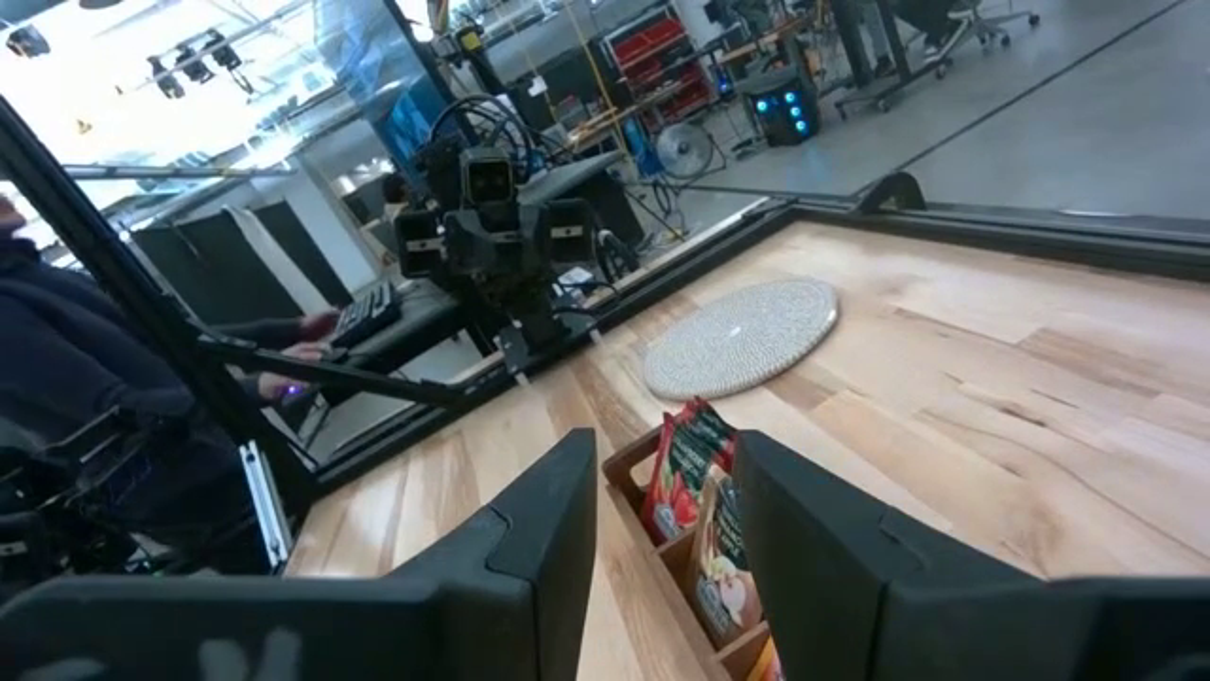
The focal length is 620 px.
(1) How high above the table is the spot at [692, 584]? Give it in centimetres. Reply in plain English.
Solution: It's 3.5 centimeters up.
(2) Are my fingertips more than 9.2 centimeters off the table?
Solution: Yes
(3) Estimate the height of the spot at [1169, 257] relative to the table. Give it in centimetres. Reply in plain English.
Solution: It's 1.5 centimeters up.
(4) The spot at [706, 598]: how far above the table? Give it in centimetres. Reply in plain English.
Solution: It's 3.7 centimeters up.
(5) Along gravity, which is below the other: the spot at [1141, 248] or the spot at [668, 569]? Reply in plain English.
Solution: The spot at [1141, 248] is lower.
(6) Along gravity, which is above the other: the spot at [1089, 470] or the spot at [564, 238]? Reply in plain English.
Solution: It's the spot at [564, 238].
